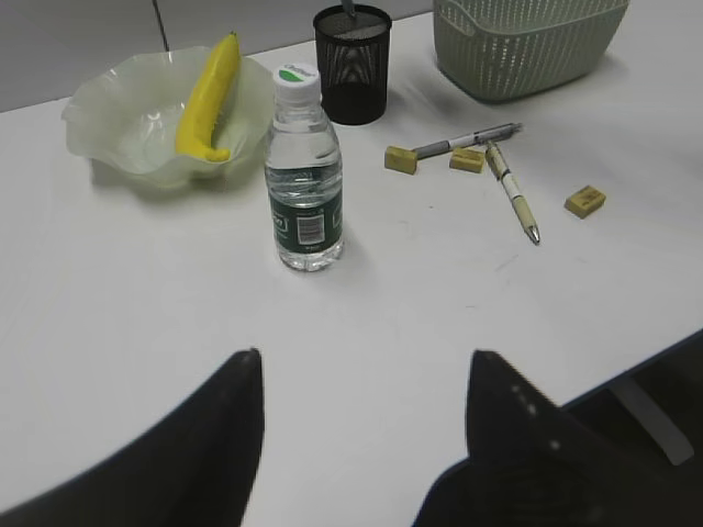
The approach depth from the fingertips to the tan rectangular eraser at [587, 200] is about 37.9 centimetres.
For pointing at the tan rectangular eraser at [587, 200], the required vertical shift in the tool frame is down.
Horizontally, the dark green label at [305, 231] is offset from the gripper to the left.
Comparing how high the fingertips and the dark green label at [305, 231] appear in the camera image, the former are lower.
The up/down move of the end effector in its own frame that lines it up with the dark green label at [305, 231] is 6.5 centimetres down.
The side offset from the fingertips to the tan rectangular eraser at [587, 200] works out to 21.0 centimetres to the right.
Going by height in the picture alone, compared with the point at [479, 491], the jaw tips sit higher.
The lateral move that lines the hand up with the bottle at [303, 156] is 3.8 centimetres to the left.
